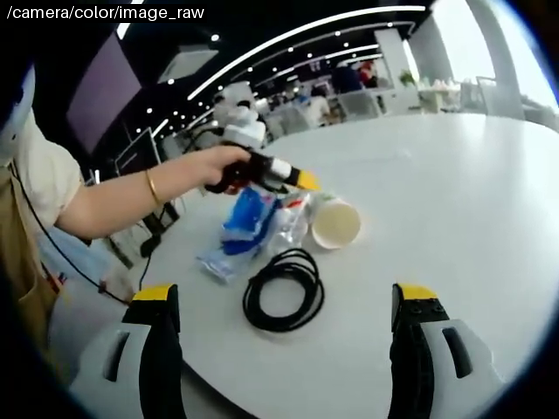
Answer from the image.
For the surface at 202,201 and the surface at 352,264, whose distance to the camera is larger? surface at 202,201
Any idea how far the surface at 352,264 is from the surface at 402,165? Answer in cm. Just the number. 30.0
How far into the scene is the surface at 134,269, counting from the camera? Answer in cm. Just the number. 43.6
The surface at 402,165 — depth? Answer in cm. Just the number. 37.3
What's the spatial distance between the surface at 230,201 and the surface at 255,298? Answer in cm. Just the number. 40.0
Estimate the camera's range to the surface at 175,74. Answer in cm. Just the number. 234.0
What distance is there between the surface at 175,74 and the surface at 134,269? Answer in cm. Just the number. 358.8
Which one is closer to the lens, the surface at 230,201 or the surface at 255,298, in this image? surface at 255,298
